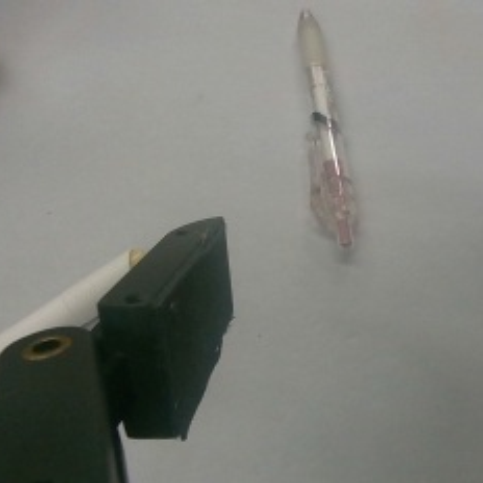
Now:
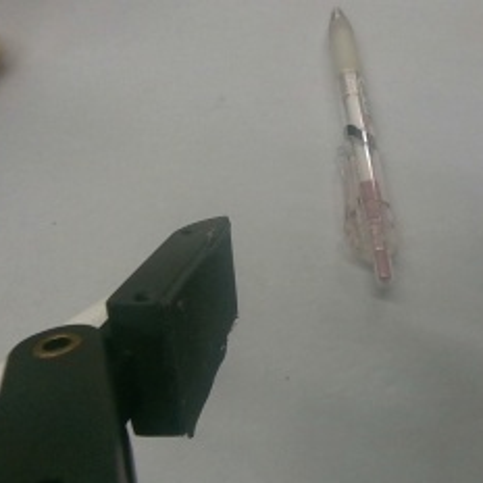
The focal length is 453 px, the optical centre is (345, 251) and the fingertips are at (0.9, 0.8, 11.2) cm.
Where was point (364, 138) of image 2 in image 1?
[328, 124]
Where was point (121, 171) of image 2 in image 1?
[109, 166]
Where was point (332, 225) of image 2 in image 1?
[300, 205]
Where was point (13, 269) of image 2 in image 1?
[11, 255]
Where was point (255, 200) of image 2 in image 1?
[231, 186]
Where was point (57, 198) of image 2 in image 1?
[50, 192]
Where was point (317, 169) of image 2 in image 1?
[287, 154]
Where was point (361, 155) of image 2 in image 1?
[325, 138]
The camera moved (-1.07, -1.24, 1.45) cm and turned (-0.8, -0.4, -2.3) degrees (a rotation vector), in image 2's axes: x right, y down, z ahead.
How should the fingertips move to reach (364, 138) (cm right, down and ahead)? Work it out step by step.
In image 1: (328, 124)
Lens distortion: small
Without the rotation = (328, 124) rotated by (0.8, 0.4, 2.3) degrees = (336, 117)
Shift in x = 336 − 364 = -28 px
Pixels from centre = 336 − 345 = -9 px
Depth = (focal length × move right − pixels from centre × move ahead) / shift = (453 × (-1.07) − (-9) × 1.45) / (-28) = (-484.71 − (-13.05)) / (-28) = -471.66 / (-28) = 16.8 cm
Right of the camera = (x − centre x) × depth / focal length = (364 − 345) × 16.8 / 453 = 0.7 cm
Down from the camera = (y − centre y) × depth / focal length = (138 − 251) × 16.8 / 453 = -4.2 cm
From the fingertips = (right, down, depth) − fingertips = (0.7, -4.2, 16.8) − (0.9, 0.8, 11.2) = (-0.2, -5.0, 5.6) cm
Would closing now pinch that exact spot? no
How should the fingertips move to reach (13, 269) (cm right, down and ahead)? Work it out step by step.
In image 1: (11, 255)
Lens distortion: small
Without the rotation = (11, 255) rotated by (0.8, 0.4, 2.3) degrees = (16, 235)
Shift in y = 235 − 269 = -34 px
Pixels from centre = 235 − 251 = -16 px
Depth = (focal length × move down − pixels from centre × move ahead) / shift = (453 × (-1.24) − (-16) × 1.45) / (-34) = (-561.72 − (-23.2)) / (-34) = -538.52 / (-34) = 15.8 cm
Right of the camera = (x − centre x) × depth / focal length = (13 − 345) × 15.8 / 453 = -11.6 cm
Down from the camera = (y − centre y) × depth / focal length = (269 − 251) × 15.8 / 453 = 0.6 cm
From the fingertips = (right, down, depth) − fingertips = (-11.6, 0.6, 15.8) − (0.9, 0.8, 11.2) = (-12.5, -0.2, 4.6) cm
Would closing now pinch that exact spot? no
